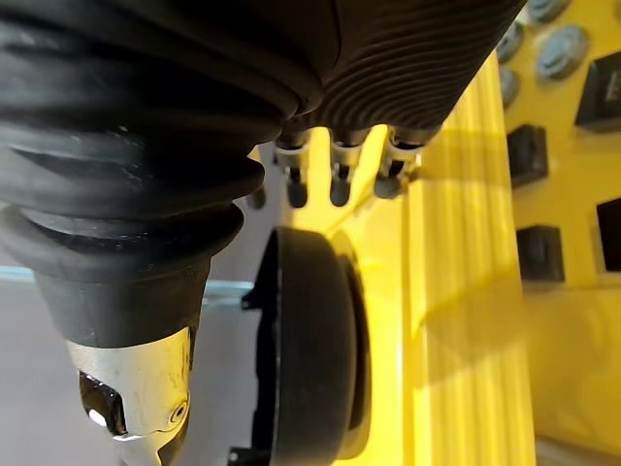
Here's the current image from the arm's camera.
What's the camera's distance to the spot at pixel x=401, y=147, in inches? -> 4.9 in
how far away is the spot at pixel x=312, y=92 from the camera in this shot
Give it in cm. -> 6.8 cm
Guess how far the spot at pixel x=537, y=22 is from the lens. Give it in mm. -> 577 mm
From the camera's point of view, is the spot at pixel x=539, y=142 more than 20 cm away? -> yes
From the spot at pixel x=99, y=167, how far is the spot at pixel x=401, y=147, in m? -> 0.111 m
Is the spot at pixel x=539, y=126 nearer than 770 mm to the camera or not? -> yes
